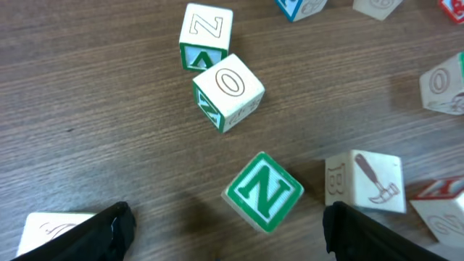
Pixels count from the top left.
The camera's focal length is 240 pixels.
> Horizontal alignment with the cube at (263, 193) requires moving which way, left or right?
Right
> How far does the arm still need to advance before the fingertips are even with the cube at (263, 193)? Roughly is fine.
2 centimeters
